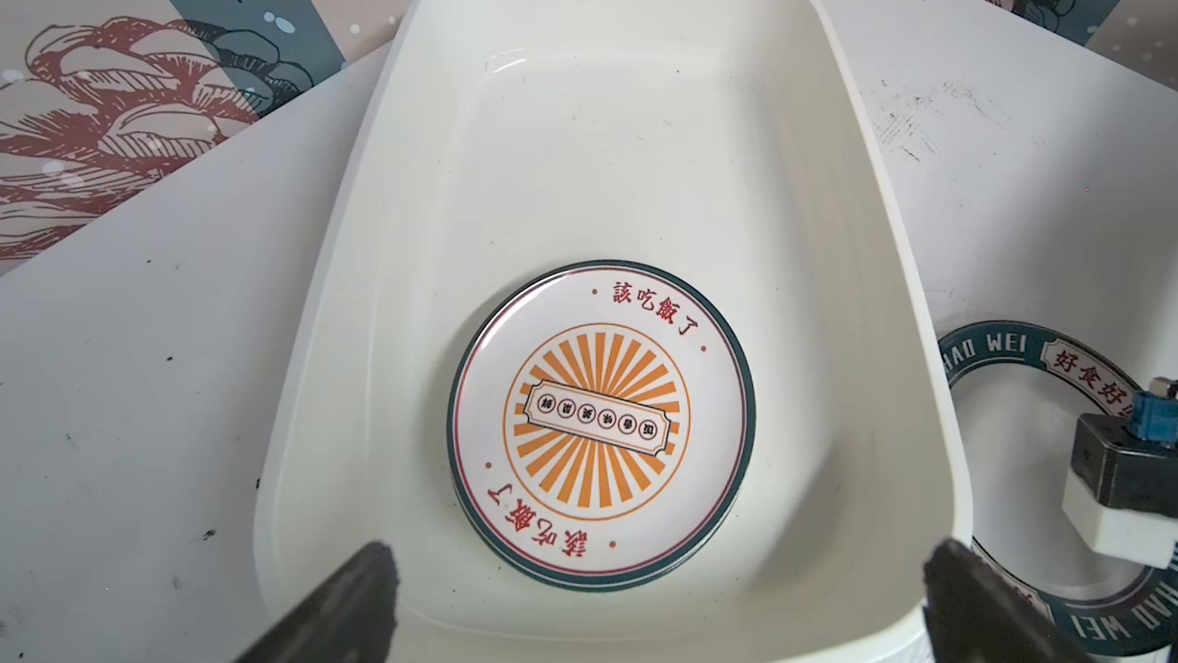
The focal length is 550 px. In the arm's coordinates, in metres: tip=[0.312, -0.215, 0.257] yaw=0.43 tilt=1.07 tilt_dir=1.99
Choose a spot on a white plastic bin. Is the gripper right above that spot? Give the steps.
White plastic bin: pixel (357, 202)
Going straight down, the gripper lands at: (643, 627)
Offset right in the image ≈ -0.170 m
Offset up in the image ≈ 0.193 m
Image right, in the arm's axes = (cos(yaw), sin(yaw)) = (cos(0.43), sin(0.43)) = (0.909, 0.417)
Image up, in the arm's axes = (-sin(yaw), cos(yaw)) = (-0.417, 0.909)
Move = offset right · image right + offset up · image up = -0.170 · (0.909, 0.417) + 0.193 · (-0.417, 0.909) = (-0.235, 0.105) m
Target = tip + move = (0.312, -0.215) + (-0.235, 0.105) = (0.077, -0.110) m
Length of the move = √((-0.235)² + 0.105²) = 0.257 m
Lined up (within 0.02 m)? 0.257 ≥ 0.02, so no
